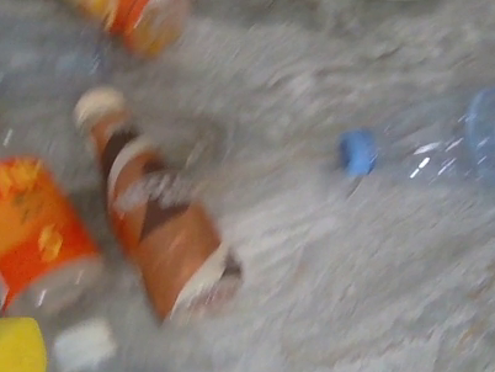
[request] If a caption for this image read 'the brown bottle at (x=160, y=224) is on the right, the blue-capped bottle at (x=493, y=136) is on the left', would the caption contain an error?
[reply] yes
[request] Turn this photo 90° to the right: does the blue-capped bottle at (x=493, y=136) end up below or above the brown bottle at (x=160, y=224)?
[reply] below
[request] Zoomed in at the bottom of this image and scrolling up, which of the brown bottle at (x=160, y=224) or the blue-capped bottle at (x=493, y=136) comes into view first?
[reply] the brown bottle
